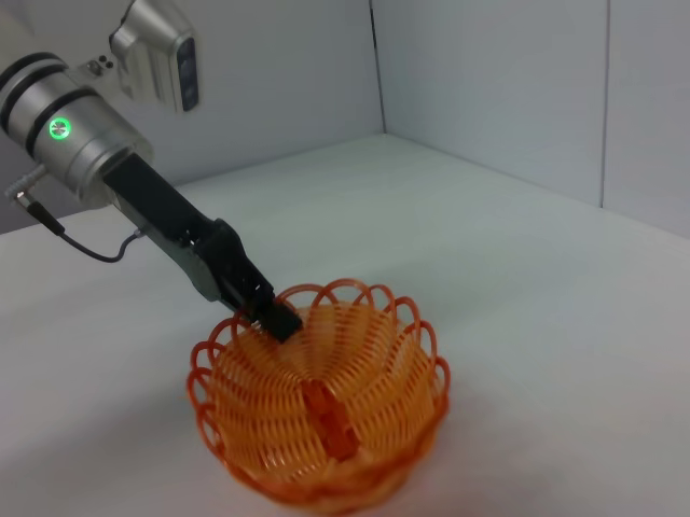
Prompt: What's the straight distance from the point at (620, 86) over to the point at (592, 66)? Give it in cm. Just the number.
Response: 3.3

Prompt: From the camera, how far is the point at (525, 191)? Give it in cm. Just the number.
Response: 62.9

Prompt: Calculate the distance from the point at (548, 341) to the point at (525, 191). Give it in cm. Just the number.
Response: 25.8

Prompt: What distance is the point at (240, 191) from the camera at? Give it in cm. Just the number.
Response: 75.4

